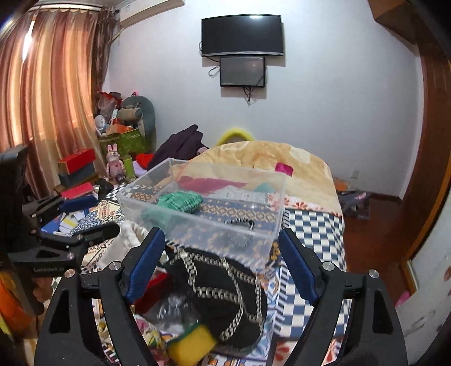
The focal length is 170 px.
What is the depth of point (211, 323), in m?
0.104
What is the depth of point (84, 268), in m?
0.203
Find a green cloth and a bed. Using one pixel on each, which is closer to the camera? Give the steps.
Green cloth: at (180, 201), depth ~ 31.3 cm
Bed: at (310, 225), depth ~ 28.2 cm
Compare the depths: 28.2 < 31.3
Closer to the camera: bed
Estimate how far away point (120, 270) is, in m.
0.063
